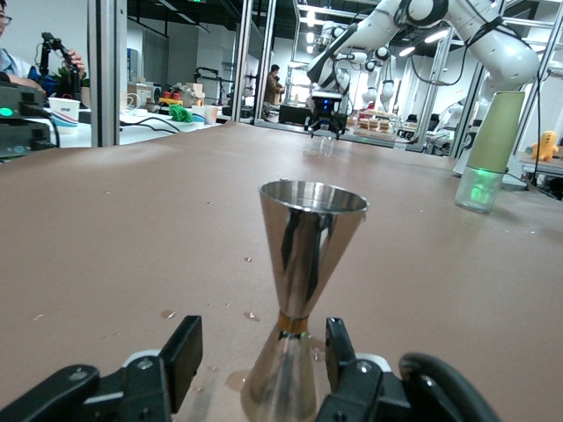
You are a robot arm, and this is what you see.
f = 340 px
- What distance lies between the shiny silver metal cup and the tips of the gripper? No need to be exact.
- From the end effector fingertips to the shiny silver metal cup it is 72 mm.
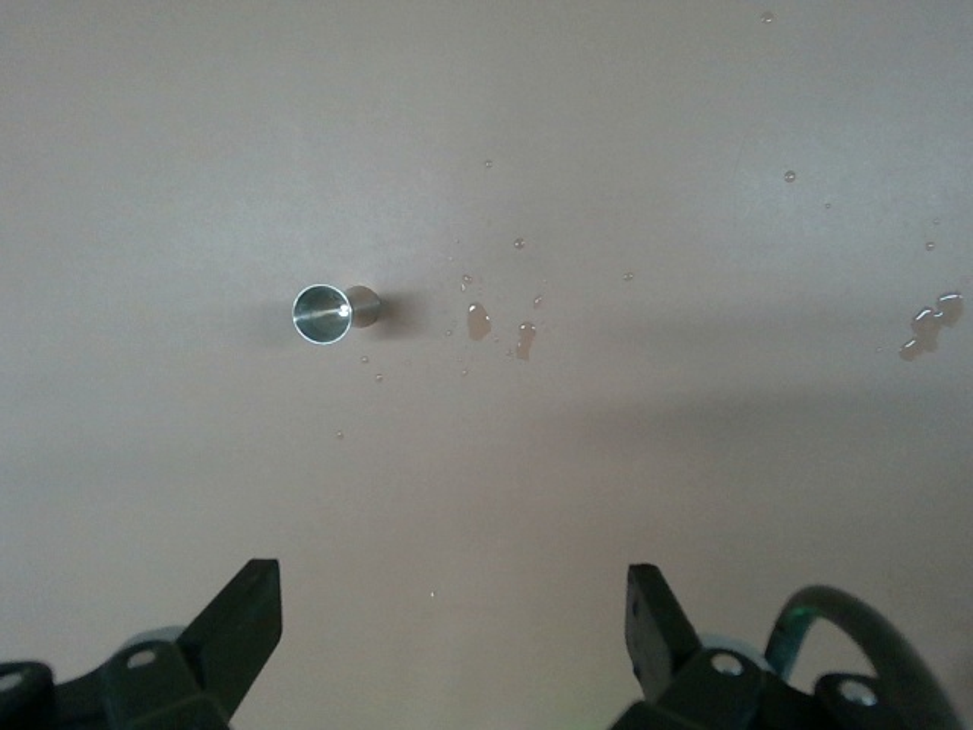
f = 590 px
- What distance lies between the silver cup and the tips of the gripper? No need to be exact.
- From the end effector fingertips to the silver cup it is 363 mm.
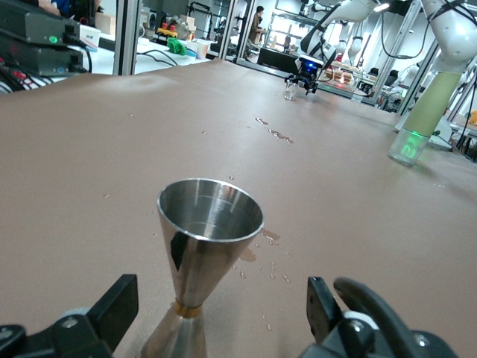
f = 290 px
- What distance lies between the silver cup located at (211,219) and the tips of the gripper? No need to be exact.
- From the end effector fingertips to the silver cup located at (211,219) it is 46 mm.
